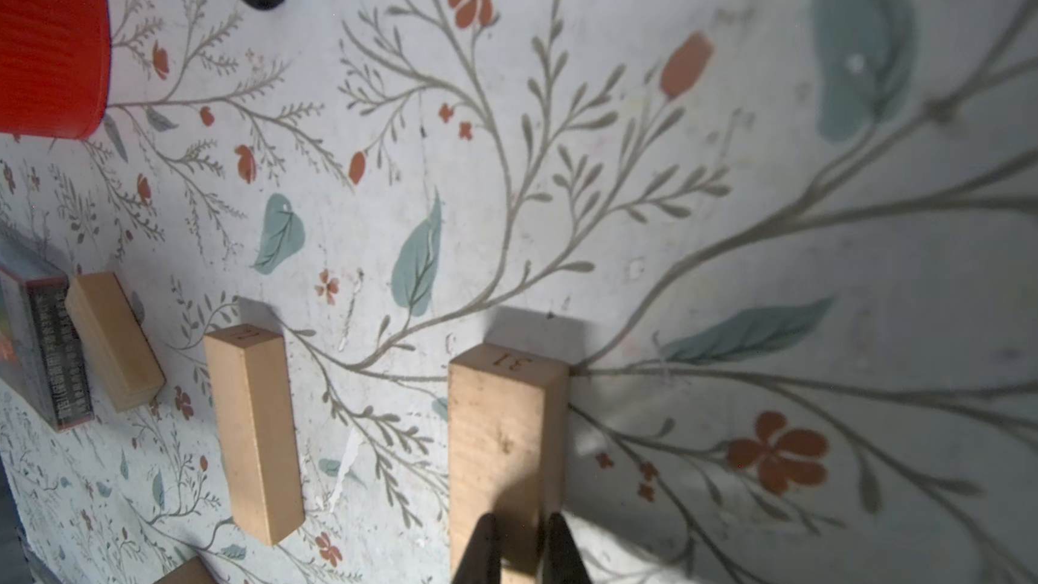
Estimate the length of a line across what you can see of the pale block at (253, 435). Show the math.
Actual size ≈ 2.8 cm
Endpoints: (220, 441), (294, 429)
Size in pixels = √((294 - 220)² + (441 - 429)²) = 75 px
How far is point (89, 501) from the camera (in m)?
0.314
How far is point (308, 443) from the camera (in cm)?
15.2
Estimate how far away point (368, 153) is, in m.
0.110
